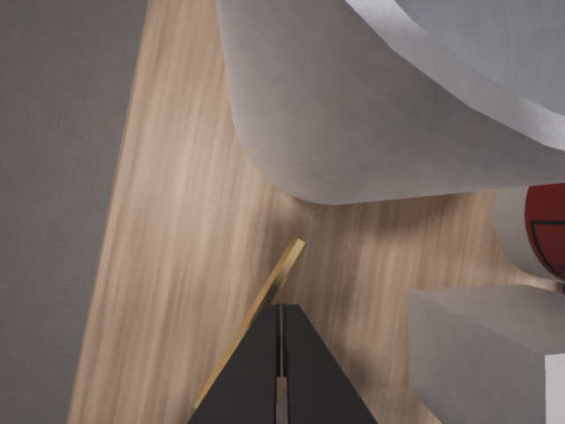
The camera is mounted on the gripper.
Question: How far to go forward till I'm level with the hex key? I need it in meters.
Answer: The hex key: 0.006 m.

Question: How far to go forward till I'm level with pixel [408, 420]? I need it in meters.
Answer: Pixel [408, 420]: 0.008 m.

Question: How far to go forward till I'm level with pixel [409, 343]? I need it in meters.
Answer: Pixel [409, 343]: 0.015 m.

